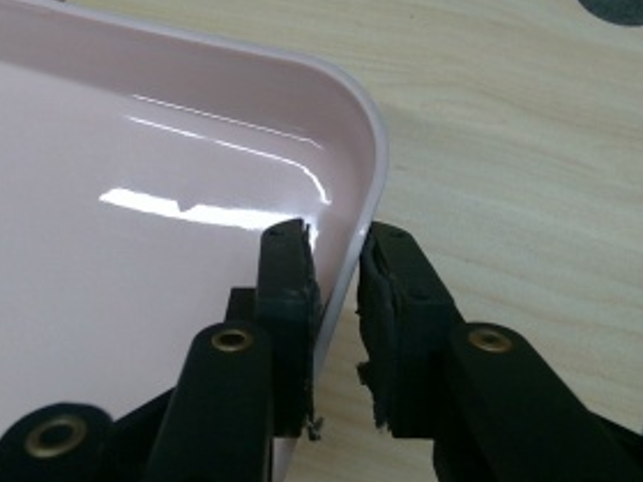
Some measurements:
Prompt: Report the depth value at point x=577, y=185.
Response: Estimated at 21.3 cm.

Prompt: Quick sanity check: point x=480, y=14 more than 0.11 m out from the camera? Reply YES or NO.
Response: YES

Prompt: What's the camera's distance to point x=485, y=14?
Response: I'd estimate 23.5 cm.

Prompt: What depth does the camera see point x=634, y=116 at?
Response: Estimated at 21.8 cm.

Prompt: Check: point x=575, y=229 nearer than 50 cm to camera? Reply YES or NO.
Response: YES

